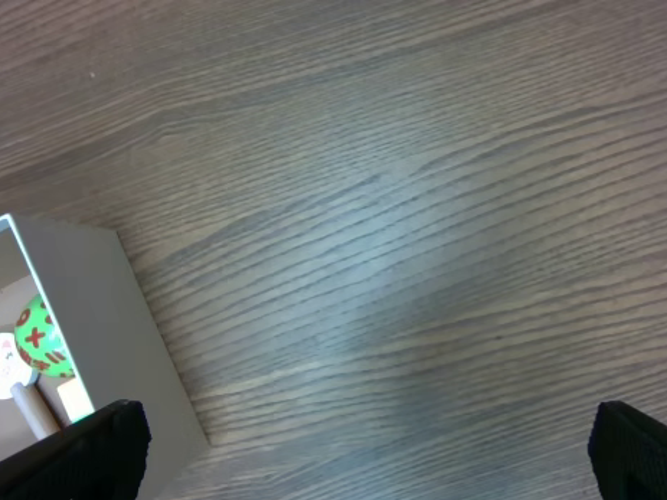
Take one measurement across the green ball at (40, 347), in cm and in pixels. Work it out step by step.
Actual size ~ 4.8 cm
Edge pixels: (23, 310), (54, 375)
Apparent size = sqrt((54 - 23)**2 + (375 - 310)**2) = 72 px
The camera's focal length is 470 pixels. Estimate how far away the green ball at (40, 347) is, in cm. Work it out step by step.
Distance = focal length * actual size / apparent size = 470 * 4.8 / 72 = 31.3 cm
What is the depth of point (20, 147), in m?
0.377
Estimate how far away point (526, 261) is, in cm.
34.4
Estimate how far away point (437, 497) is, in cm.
34.2
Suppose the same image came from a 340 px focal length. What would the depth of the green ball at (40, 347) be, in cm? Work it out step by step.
Distance = focal length * actual size / apparent size = 340 * 4.8 / 72 = 22.7 cm
